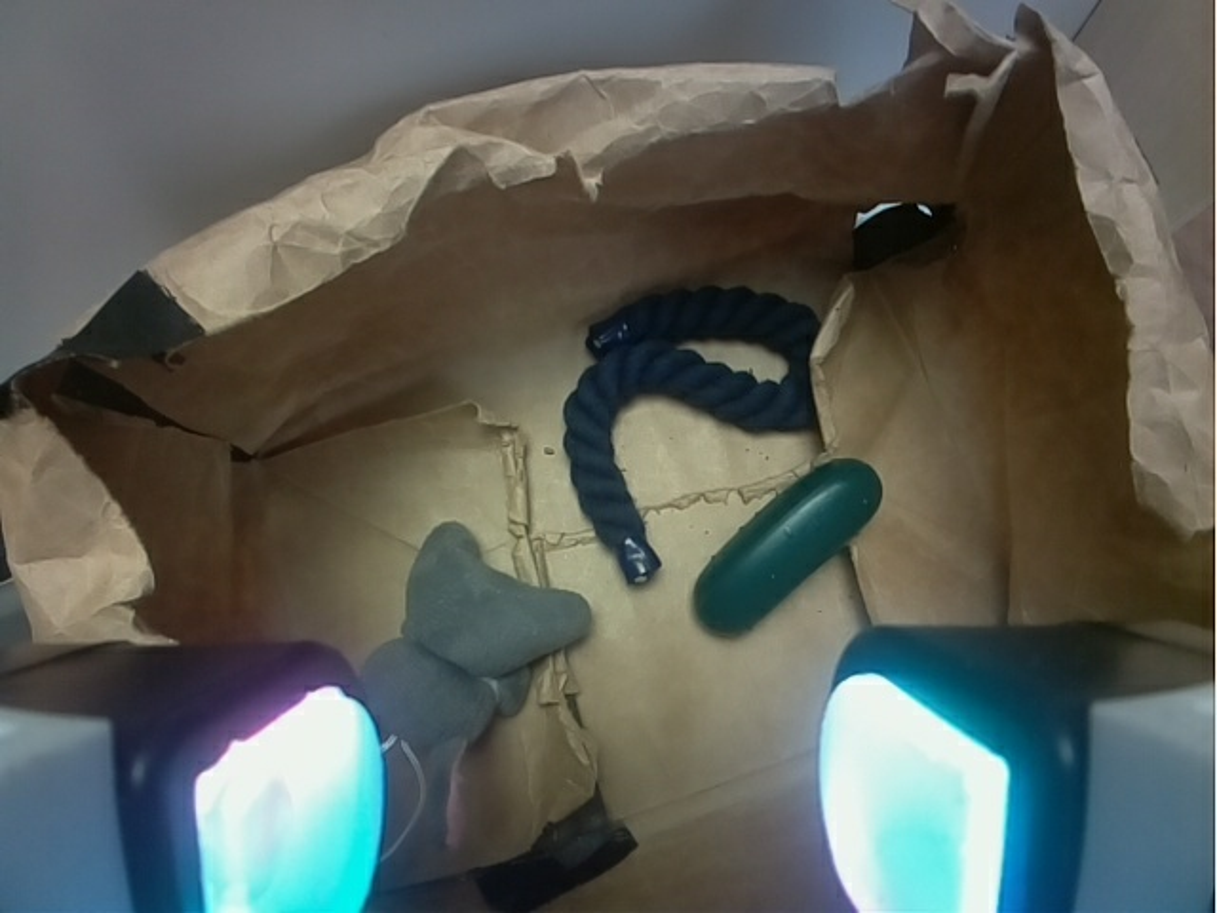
End to end, the plastic pickle spans about 0.07 meters.
The picture puts the plastic pickle at a depth of 0.19 meters.
